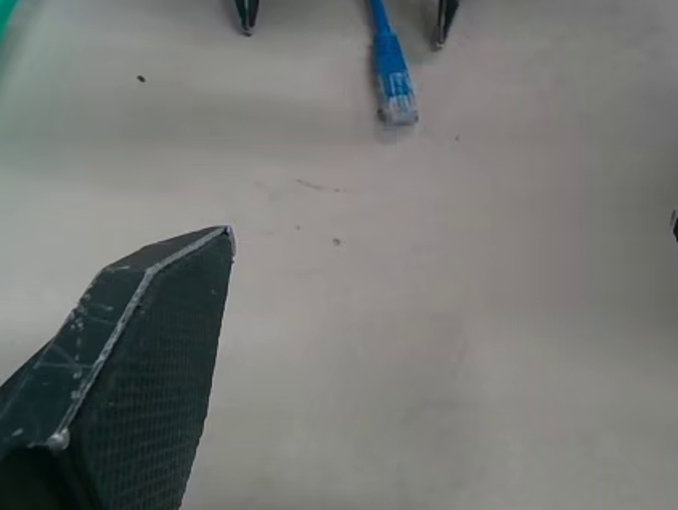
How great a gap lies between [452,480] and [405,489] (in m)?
0.012

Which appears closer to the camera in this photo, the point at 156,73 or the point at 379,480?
the point at 379,480

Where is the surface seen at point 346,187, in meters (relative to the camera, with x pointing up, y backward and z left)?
(0.021, -0.197, -0.003)

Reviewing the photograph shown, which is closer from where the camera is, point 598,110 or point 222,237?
point 222,237

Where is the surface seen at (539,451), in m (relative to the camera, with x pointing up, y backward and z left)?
(-0.049, -0.160, -0.051)

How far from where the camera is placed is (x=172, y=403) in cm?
8.0

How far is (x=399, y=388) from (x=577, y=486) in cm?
5.0

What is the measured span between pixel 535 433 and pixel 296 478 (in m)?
0.061

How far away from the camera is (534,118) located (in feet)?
0.677

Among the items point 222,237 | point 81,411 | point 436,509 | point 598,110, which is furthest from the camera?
point 598,110

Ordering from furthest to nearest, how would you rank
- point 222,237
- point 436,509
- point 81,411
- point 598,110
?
point 598,110
point 436,509
point 222,237
point 81,411

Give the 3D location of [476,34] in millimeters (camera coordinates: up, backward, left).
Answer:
(81, -224, -50)

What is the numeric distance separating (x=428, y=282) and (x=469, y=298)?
13mm

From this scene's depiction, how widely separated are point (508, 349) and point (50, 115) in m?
0.162

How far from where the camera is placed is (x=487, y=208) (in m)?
0.191

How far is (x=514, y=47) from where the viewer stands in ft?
0.724

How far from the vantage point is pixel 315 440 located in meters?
0.164

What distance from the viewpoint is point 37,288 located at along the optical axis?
0.185m

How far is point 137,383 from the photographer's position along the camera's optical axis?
7.1 cm

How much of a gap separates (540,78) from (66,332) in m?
0.189

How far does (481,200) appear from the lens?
0.632 ft

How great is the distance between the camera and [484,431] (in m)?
0.163

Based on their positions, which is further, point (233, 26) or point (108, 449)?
point (233, 26)
